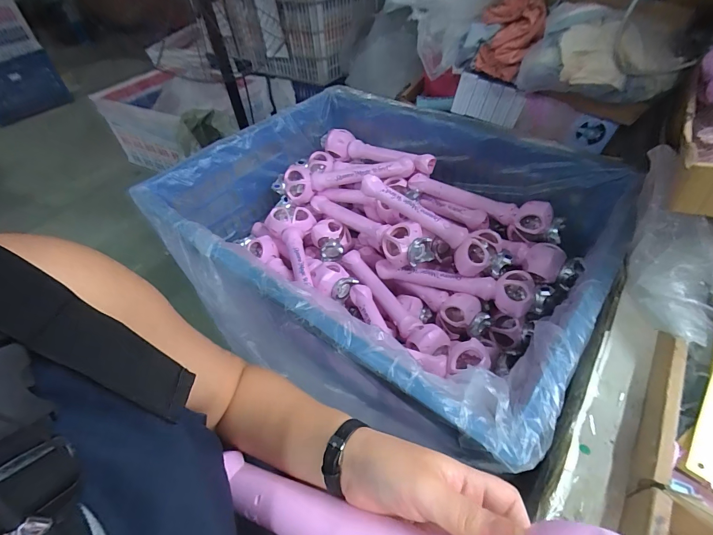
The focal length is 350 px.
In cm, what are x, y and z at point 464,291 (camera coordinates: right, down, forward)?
(23.6, 5.3, 76.5)

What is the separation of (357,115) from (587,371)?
79.8 centimetres

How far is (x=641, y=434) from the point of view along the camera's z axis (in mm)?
360

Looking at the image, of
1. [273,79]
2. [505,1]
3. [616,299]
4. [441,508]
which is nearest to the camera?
[441,508]

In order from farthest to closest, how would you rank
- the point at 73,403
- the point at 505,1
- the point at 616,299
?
the point at 505,1 > the point at 616,299 > the point at 73,403

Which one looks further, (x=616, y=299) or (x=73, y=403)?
(x=616, y=299)

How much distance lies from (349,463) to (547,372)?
0.268 meters

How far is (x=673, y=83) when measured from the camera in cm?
58.3

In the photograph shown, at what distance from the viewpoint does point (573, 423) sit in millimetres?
378

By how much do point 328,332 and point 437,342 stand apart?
0.296m

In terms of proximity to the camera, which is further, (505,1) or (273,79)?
(273,79)

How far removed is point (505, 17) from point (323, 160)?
50.3 cm

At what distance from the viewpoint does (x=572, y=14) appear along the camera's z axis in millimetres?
592

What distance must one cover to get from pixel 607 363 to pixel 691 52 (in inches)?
23.59

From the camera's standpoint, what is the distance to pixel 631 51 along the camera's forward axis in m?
0.608

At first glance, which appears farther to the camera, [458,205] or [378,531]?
[458,205]

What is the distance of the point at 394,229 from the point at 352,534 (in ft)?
1.998

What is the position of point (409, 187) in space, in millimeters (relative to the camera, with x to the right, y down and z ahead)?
(133, -202, 886)

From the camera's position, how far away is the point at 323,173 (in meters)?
0.889

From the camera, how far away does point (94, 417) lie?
182 mm

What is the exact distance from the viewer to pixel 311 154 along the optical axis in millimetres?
952

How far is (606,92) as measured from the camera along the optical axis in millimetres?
620

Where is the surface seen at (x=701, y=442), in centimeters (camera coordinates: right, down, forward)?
(31.1, 15.8, 31.6)
